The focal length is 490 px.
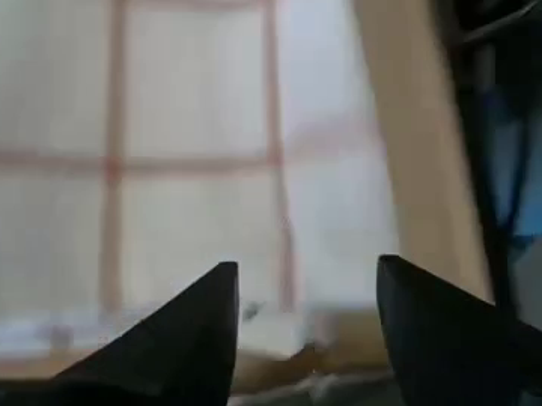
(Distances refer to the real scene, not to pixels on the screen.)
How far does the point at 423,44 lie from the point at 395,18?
20 millimetres

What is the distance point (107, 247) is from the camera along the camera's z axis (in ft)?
0.544

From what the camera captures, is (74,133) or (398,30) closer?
(74,133)

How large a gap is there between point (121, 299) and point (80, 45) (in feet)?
0.292

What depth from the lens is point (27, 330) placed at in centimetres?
15.3

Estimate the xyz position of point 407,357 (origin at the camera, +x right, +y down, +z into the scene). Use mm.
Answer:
(25, 28, 89)

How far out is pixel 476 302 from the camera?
79mm

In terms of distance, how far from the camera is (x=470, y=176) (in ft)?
0.799

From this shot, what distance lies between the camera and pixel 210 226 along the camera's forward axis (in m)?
0.183

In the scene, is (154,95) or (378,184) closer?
(154,95)

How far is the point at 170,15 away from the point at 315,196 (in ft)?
0.299

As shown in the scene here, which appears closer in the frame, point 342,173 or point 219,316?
point 219,316

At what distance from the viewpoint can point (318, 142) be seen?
207 millimetres

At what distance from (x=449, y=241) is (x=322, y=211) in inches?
2.87

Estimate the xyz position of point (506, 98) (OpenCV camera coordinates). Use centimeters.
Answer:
(11.1, -5.0, 22.9)

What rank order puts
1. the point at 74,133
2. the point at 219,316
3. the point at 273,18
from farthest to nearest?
the point at 273,18 > the point at 74,133 > the point at 219,316

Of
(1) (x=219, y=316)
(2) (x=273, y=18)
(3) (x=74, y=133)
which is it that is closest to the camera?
(1) (x=219, y=316)

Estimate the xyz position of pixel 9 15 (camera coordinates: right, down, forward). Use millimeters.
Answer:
(-86, -62, 158)

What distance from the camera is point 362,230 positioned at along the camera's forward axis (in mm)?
213

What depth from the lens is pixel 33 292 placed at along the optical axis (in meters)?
0.155

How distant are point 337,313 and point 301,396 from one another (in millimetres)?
36

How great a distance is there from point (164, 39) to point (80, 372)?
5.84 inches

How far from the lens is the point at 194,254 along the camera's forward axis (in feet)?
0.587
